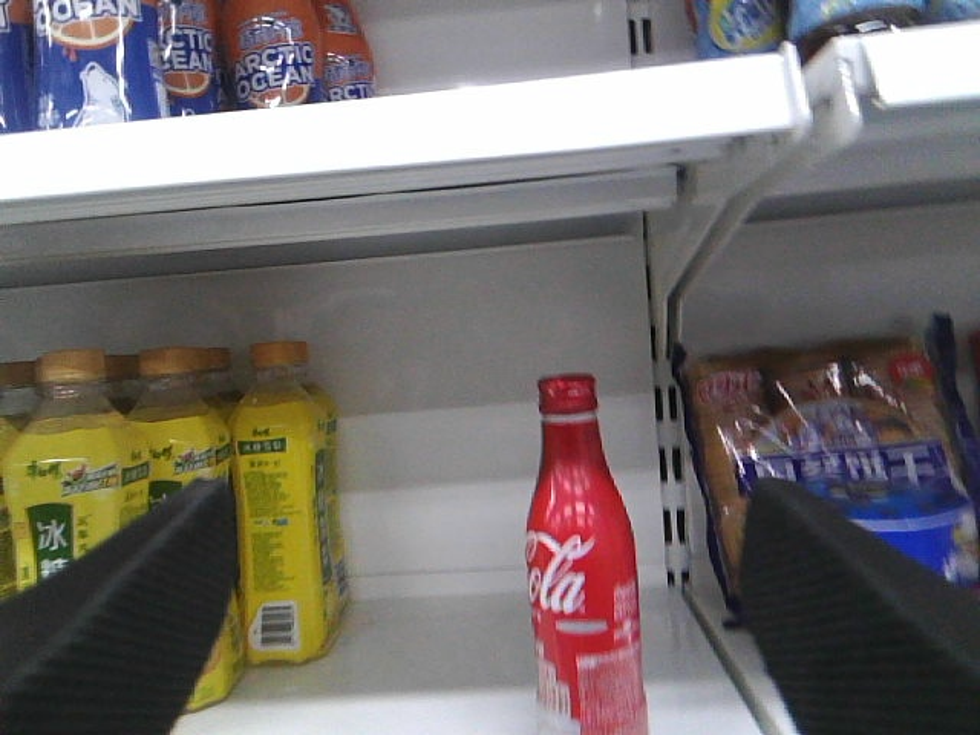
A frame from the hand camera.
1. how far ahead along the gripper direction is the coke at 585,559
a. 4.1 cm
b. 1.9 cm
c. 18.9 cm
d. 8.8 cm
c
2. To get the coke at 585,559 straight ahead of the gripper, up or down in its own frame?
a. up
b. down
b
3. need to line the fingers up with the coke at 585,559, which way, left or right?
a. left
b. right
b
